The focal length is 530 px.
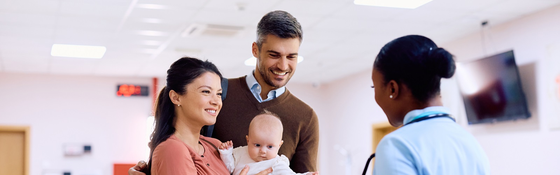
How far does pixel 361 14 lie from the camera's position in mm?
5410

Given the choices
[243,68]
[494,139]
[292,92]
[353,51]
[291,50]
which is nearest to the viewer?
[291,50]

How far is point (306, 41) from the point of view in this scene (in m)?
6.64

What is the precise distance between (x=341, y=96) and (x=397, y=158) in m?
9.09

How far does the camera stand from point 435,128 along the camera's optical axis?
121 centimetres

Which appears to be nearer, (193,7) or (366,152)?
(193,7)

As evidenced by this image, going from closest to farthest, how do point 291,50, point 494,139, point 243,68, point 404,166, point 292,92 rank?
point 404,166
point 291,50
point 494,139
point 243,68
point 292,92

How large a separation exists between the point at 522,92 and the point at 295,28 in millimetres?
4114

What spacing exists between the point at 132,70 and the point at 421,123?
807 centimetres

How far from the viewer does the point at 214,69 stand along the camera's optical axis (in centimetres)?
201

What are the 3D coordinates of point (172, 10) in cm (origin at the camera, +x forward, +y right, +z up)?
(517, -104, 75)

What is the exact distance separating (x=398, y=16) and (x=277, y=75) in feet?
11.9

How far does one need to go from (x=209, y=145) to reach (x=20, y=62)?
6.82m

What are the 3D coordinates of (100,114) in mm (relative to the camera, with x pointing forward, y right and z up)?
(9242, -3124, -468)

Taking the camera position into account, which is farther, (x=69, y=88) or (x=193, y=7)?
(x=69, y=88)

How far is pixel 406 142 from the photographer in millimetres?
1176

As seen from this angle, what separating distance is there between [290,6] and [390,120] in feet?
12.5

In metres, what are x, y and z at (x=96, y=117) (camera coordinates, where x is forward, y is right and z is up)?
(9.23, -3.19, -0.52)

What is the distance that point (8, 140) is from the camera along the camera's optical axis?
28.7 ft

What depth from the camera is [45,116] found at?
29.1 feet

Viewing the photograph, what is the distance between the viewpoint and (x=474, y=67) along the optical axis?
19.5 feet

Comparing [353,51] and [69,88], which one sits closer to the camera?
[353,51]

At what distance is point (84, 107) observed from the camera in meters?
9.16
